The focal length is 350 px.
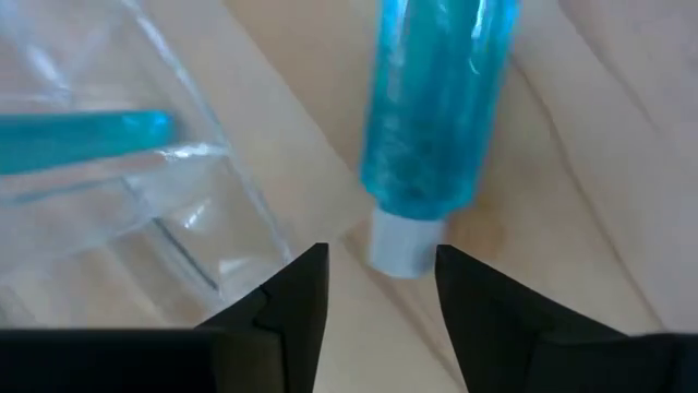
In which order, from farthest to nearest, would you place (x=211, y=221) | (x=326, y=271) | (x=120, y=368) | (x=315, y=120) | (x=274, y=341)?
(x=211, y=221), (x=315, y=120), (x=326, y=271), (x=274, y=341), (x=120, y=368)

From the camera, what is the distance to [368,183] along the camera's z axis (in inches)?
4.42

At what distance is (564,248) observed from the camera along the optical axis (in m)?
0.115

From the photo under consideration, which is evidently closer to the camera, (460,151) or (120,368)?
(120,368)

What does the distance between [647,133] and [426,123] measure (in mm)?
64

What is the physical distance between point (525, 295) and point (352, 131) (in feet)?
0.256

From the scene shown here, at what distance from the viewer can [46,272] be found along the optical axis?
7.80 inches

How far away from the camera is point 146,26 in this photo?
0.140 meters

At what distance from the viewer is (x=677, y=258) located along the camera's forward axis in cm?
10.6

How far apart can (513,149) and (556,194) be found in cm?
2.0

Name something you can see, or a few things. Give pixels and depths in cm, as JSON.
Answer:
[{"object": "small blue tube", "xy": [437, 98], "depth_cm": 9.8}, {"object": "white cap", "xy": [402, 242], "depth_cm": 11.1}]

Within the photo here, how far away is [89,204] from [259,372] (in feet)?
0.559

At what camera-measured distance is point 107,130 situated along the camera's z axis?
119 mm

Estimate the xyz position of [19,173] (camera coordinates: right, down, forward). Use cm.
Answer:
(-9.0, -0.7, 9.5)

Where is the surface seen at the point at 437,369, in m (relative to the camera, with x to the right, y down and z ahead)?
(0.035, 0.069, 0.140)

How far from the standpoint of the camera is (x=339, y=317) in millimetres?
148

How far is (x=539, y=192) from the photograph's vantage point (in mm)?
113

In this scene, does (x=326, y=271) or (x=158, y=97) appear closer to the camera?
(x=326, y=271)
